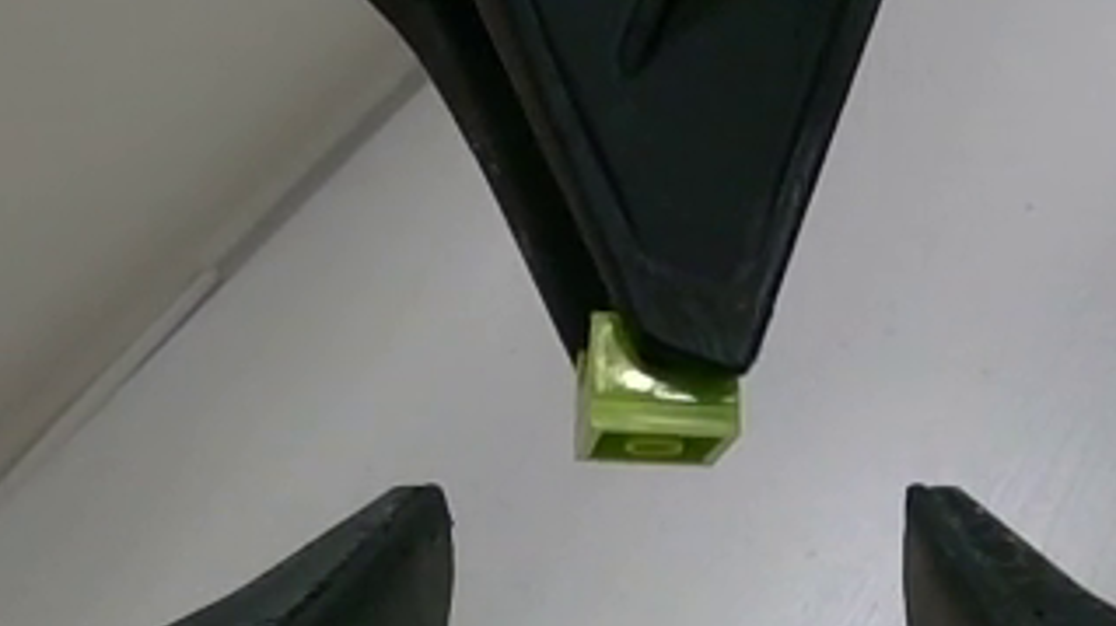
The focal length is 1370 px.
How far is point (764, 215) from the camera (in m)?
0.146
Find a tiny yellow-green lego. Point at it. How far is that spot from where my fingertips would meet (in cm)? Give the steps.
Where the fingertips would meet: at (666, 515), depth ≈ 14.9 cm
Tiny yellow-green lego: at (645, 414), depth ≈ 14.4 cm
Ahead = object depth - fingertip depth = 14.4 - 14.9 = -0.5 cm
Right of the fingertips ≈ -0.2 cm
Down from the fingertips ≈ -1.1 cm
Straight-line distance = sqrt(ahead^2 + right^2 + down^2) = sqrt((-0.5)^2 + (-0.2)^2 + (-1.1)^2) = 1.2 cm
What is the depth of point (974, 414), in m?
0.511
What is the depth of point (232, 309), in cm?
63.4
